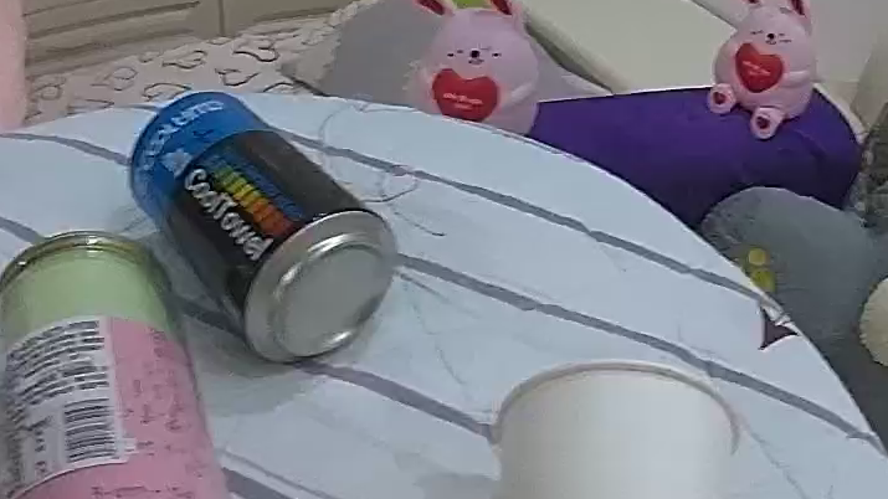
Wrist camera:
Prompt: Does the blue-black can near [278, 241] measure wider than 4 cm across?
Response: Yes

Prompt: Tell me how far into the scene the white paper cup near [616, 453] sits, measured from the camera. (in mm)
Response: It's 178 mm away.

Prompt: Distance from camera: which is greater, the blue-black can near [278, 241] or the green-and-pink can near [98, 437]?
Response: My answer is the blue-black can.

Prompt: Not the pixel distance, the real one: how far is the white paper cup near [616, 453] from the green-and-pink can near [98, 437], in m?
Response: Somewhere around 0.125 m.

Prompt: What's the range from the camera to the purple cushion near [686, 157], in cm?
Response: 69.2 cm or so.

